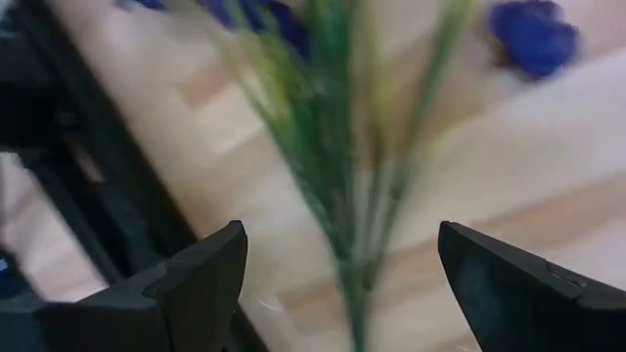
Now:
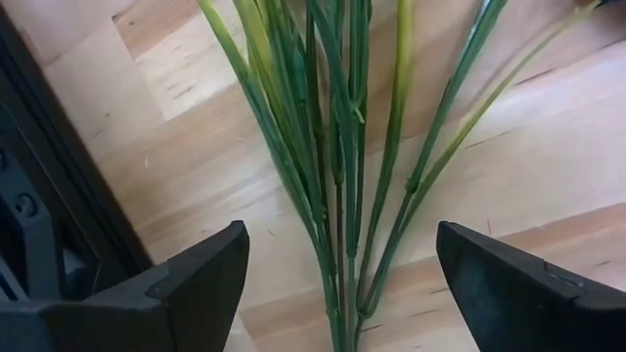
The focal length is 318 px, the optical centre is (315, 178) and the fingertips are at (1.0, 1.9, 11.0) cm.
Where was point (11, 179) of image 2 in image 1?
[116, 204]
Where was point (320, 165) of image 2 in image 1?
[327, 183]
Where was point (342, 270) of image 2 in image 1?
[350, 256]
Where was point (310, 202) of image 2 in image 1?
[324, 207]
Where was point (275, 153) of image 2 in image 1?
[296, 174]
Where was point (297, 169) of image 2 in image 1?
[311, 187]
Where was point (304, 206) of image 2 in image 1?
[319, 212]
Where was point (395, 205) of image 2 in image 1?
[385, 207]
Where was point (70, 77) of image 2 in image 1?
[147, 128]
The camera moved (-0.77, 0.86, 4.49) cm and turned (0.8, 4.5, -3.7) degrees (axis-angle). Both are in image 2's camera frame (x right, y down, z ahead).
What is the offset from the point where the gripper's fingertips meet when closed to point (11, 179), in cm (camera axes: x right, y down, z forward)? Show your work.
Match in image 1: (116, 204)
Lens distortion: small
Corrected for the turn = (116, 204) rotated by (-0.8, -4.5, 3.7) degrees = (78, 196)
Disparity in x = 78 − 11 = 67 px
Pixels from centre = 78 − 315 = -237 px
Depth = (focal length × move right − pixels from centre × move ahead) / disparity = (318 × (-0.77) − (-237) × 4.49) / 67 = (-244.86 − (-1064.13)) / 67 = 819.27 / 67 = 12.2 cm
Right of the camera ≈ -11.9 cm
Down from the camera ≈ 0.0 cm
From the fingertips = (right, down, depth) − fingertips = (-11.9, 0.0, 12.2) − (1.0, 1.9, 11.0) = (-12.9, -1.9, 1.2) cm
Would closing now pinch that exact spot? no
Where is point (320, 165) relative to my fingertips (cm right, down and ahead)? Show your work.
Match in image 1: (327, 183)
Lens distortion: small
Corrected for the turn = (327, 183) rotated by (-0.8, -4.5, 3.7) degrees = (302, 187)
Disparity in y = 187 − 165 = 22 px
Pixels from centre = 187 − 178 = 9 px
Depth = (focal length × move down − pixels from centre × move ahead) / disparity = (318 × 0.86 − 9 × 4.49) / 22 = (273.48 − 40.41) / 22 = 233.07 / 22 = 10.6 cm
Right of the camera = (x − centre x) × depth / focal length = (320 − 315) × 10.6 / 318 = 0.2 cm
Down from the camera = (y − centre y) × depth / focal length = (165 − 178) × 10.6 / 318 = -0.4 cm
From the fingertips = (right, down, depth) − fingertips = (0.2, -0.4, 10.6) − (1.0, 1.9, 11.0) = (-0.8, -2.3, -0.4) cm
Would closing now pinch that exact spot? no
